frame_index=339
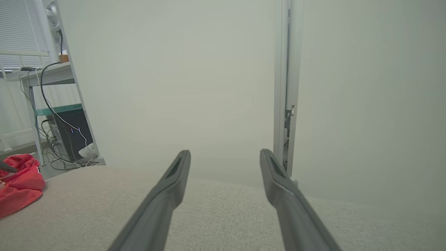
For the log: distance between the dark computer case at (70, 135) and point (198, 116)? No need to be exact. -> 1256 mm
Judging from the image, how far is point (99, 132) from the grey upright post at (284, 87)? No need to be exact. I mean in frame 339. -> 941 mm
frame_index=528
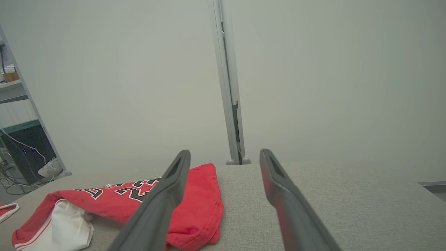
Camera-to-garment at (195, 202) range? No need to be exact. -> 294 mm
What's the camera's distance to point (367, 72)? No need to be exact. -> 621 mm
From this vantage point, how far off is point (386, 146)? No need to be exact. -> 689 mm
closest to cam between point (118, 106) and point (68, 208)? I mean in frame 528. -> point (68, 208)
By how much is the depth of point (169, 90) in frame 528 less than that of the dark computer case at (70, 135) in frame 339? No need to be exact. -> 565 mm
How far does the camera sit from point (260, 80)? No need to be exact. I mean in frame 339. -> 566 mm
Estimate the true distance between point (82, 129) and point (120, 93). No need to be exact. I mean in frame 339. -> 863 mm
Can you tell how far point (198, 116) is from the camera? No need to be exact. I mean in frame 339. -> 676 mm
